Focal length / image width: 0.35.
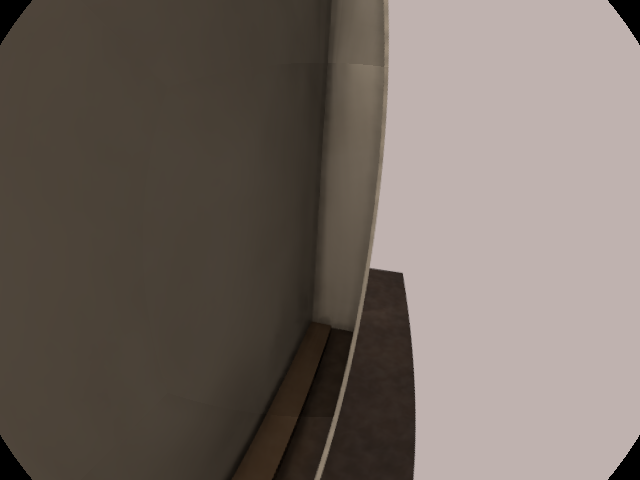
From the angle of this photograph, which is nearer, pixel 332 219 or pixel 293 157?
pixel 293 157

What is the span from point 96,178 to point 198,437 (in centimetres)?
43.8

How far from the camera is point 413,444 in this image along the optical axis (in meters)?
0.488

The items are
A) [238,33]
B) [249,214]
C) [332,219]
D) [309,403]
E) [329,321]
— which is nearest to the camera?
[238,33]

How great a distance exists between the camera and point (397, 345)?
96.6 cm

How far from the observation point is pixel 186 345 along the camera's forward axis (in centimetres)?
26.0

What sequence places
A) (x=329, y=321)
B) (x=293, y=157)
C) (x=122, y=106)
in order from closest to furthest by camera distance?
(x=122, y=106) < (x=293, y=157) < (x=329, y=321)

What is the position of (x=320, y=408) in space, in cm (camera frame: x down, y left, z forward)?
(60.4, -0.2, 65.3)

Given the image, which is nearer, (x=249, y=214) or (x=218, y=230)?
(x=218, y=230)

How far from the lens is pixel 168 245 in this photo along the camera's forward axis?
0.736 feet

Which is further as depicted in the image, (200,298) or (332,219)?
(332,219)

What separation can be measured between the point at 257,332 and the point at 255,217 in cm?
27.4

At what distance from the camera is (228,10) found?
18.9 centimetres

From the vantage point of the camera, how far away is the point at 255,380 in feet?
1.635

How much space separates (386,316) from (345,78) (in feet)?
3.867

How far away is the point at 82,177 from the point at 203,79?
19.3 cm

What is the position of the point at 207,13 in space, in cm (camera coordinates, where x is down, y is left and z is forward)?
(-29.7, 14.8, 16.1)

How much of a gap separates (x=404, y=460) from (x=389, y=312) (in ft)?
2.754

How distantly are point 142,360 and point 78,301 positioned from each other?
0.112 meters

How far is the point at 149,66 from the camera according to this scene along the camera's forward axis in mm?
132

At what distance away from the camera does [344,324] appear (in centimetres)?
106.3

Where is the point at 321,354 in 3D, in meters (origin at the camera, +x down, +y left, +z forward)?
(0.469, -0.006, 0.844)

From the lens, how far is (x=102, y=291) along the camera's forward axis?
0.137 m
